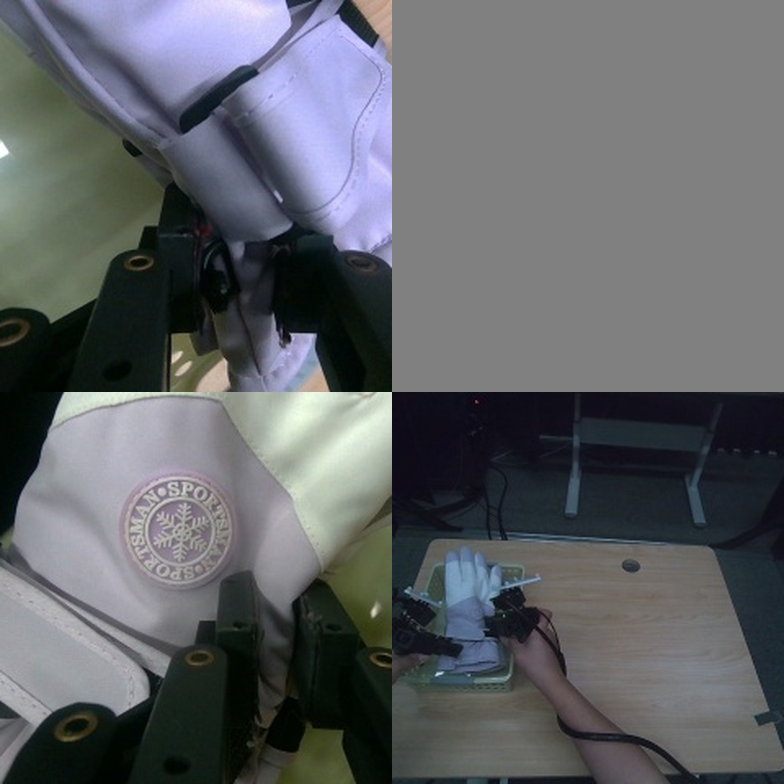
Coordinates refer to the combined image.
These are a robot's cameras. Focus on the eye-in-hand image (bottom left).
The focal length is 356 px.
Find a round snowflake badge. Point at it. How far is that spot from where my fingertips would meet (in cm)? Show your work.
Where the fingertips would meet: at (264, 615), depth ≈ 11.2 cm
Round snowflake badge: at (180, 530), depth ≈ 9.2 cm
Forward = object depth − fingertip depth = 9.2 − 11.2 = -2.0 cm
Right of the fingertips ≈ -2.3 cm
Down from the fingertips ≈ -2.3 cm
Straight-line distance = √(forward² + right² + down²) = √((-2.0)² + (-2.3)² + (-2.3)²) = 3.8 cm
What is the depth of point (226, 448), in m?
0.089
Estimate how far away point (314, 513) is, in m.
0.088
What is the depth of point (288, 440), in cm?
8.8
